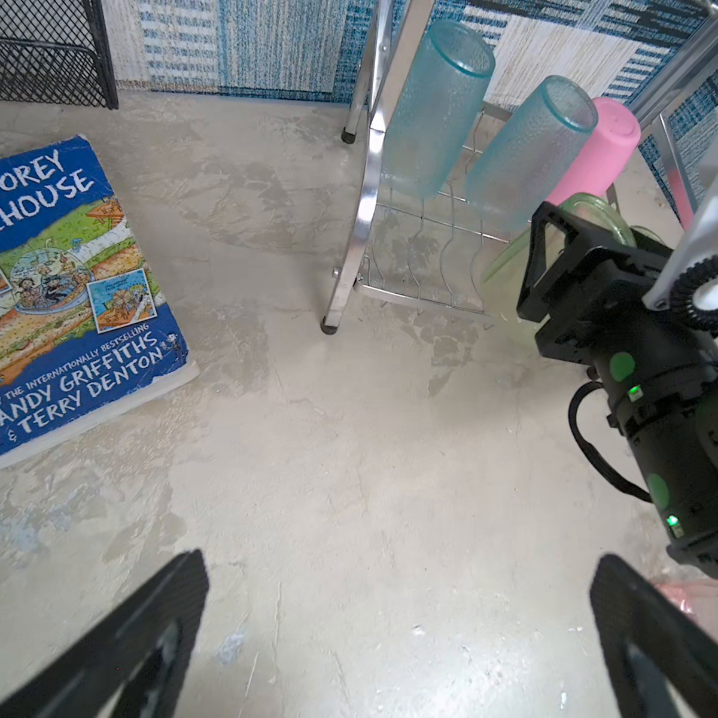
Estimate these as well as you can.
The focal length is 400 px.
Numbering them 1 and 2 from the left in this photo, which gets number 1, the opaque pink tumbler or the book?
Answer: The book.
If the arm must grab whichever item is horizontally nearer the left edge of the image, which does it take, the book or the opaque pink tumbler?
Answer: The book.
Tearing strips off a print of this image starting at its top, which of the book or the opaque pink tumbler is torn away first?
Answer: The opaque pink tumbler.
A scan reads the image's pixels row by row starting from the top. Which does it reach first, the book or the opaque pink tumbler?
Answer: The opaque pink tumbler.
